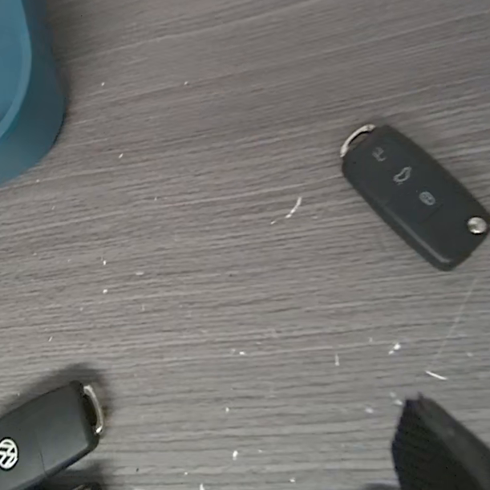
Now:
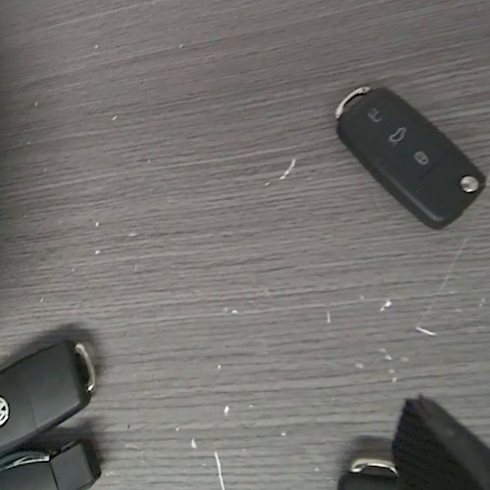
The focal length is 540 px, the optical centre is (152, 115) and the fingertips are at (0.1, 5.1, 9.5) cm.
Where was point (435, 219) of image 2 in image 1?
[442, 260]
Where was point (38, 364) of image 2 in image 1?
[46, 405]
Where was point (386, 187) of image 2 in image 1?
[393, 226]
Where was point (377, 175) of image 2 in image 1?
[383, 214]
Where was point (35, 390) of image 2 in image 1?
[44, 433]
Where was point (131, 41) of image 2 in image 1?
[138, 78]
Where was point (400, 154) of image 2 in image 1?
[405, 194]
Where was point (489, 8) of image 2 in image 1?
out of view
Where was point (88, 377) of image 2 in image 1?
[96, 419]
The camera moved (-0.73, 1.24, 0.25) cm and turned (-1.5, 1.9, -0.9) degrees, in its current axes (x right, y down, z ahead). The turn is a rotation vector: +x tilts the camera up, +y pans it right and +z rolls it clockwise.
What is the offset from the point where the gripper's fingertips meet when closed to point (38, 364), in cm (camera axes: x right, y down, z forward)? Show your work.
Match in image 1: (46, 405)
Lens distortion: small, but non-square pixels can throw off triangulation
Depth by eye ≈ 27.5 cm
Right of the camera ≈ -5.8 cm
Down from the camera ≈ 11.8 cm
Offset = (right, down, depth) - fingertips = (-5.8, 11.8, 27.5) - (0.1, 5.1, 9.5) = (-5.9, 6.7, 18.0) cm
Would closing now pinch that exact spot? no
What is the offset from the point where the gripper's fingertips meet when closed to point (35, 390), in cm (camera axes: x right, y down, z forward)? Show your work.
Match in image 1: (44, 433)
Lens distortion: small, but non-square pixels can throw off triangulation
Depth by eye ≈ 27.1 cm
Right of the camera ≈ -5.8 cm
Down from the camera ≈ 12.9 cm
Offset = (right, down, depth) - fingertips = (-5.8, 12.9, 27.1) - (0.1, 5.1, 9.5) = (-5.9, 7.8, 17.6) cm
Would closing now pinch that exact spot? no
